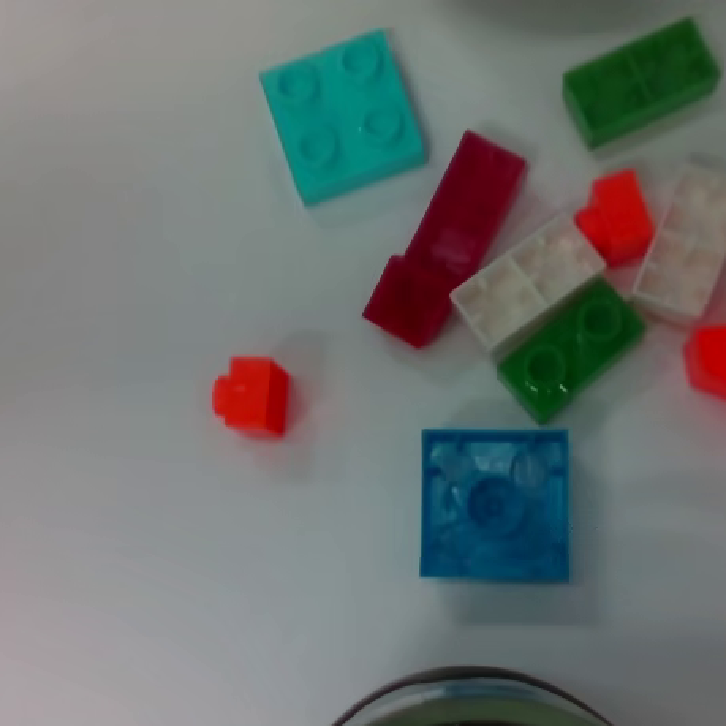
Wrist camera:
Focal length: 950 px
What's the minimum gripper opening that fits around the small red cube at (250, 396)? Reply in plain English.
I'd say 17 mm.

Does the blue square block at (345, 119) measure less than 20 mm from side to side? Answer yes or no.
no

What's the spatial distance between the blue square block at (345, 119) and the small red cube at (250, 396)? Reply in plain English.
Straight line: 68 mm.

